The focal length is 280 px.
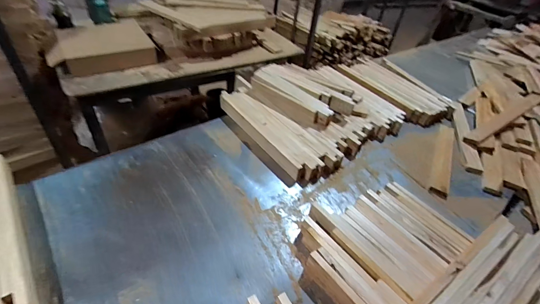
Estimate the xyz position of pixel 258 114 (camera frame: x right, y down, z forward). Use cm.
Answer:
(-4.5, -14.3, 107.8)

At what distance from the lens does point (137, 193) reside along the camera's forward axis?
797 mm

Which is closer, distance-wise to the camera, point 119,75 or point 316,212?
point 316,212

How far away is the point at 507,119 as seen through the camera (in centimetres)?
124.5

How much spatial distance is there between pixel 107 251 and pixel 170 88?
4.324 feet

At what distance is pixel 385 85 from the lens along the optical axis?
138.7cm

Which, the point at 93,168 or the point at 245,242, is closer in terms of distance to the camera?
the point at 245,242

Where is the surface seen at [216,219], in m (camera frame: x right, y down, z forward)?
(-0.147, 0.186, 0.766)

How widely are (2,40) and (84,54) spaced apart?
0.262m

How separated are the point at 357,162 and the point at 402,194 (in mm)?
225

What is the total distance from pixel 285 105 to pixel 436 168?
23.97 inches

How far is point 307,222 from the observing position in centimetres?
73.4

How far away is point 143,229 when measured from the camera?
0.723 m

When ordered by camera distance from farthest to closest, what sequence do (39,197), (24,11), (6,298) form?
1. (24,11)
2. (39,197)
3. (6,298)

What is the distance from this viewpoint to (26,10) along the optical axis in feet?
3.512

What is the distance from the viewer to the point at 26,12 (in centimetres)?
107.5

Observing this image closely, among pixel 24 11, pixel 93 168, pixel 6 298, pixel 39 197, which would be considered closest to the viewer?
pixel 6 298

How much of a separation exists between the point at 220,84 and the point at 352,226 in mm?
1617

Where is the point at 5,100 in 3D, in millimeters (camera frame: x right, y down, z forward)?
(-1095, -212, 1150)

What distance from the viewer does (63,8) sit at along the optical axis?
1.302m

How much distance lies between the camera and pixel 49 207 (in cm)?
74.2

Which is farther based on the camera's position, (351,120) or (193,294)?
(351,120)

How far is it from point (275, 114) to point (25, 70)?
1.032 metres
